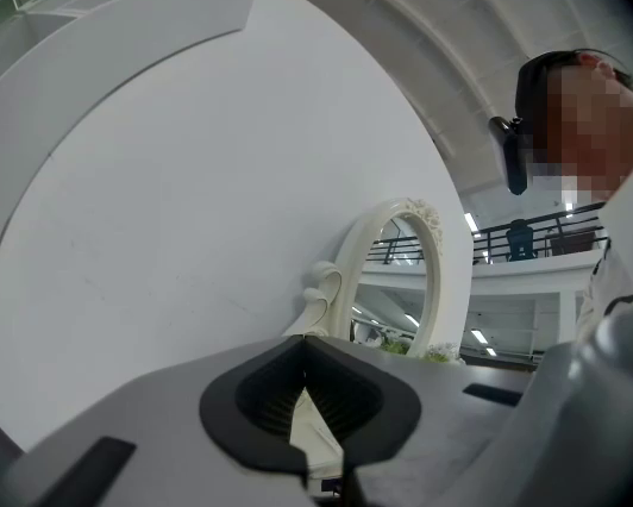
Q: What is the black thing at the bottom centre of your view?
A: Your gripper's jaws
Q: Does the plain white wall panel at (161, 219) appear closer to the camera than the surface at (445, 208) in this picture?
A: yes
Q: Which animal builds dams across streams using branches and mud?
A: The beaver
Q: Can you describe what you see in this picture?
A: Your gripper is in the foreground before a plain white surface and an ornate white oval mirror, with a person at the right and an upper level with a railing in the background.
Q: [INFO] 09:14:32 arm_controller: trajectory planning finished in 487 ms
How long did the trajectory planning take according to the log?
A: 487 ms
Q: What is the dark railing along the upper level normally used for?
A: It keeps people from falling off the edge of the upper level.
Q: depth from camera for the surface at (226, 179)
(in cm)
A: 34.9 cm
